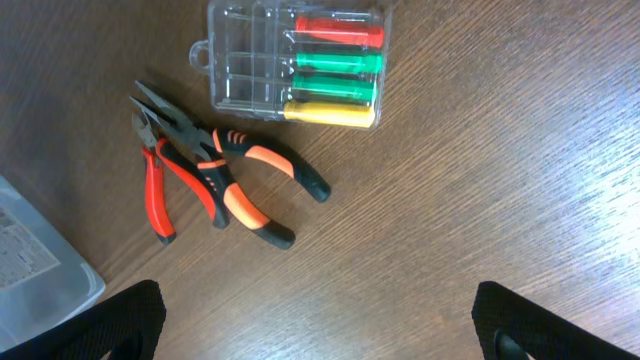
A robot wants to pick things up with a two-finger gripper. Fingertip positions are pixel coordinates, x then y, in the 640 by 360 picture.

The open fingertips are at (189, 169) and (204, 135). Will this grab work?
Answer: No

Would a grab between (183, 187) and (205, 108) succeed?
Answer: Yes

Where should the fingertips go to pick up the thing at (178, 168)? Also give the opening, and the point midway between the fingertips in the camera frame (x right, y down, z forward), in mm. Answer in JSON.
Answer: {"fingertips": [[181, 196], [215, 103]], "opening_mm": 84, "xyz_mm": [-92, -20, 247]}

